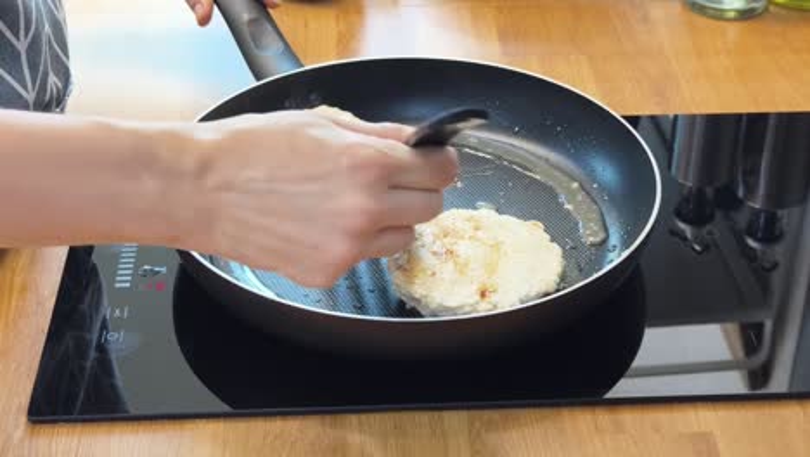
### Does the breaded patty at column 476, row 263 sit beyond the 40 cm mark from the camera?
Yep

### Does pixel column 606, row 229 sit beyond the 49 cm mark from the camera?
Yep

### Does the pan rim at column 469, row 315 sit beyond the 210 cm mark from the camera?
Nope

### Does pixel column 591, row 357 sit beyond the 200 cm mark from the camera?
Nope

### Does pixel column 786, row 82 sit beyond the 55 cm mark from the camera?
Yep

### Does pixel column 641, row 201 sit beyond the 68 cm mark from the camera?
Yep

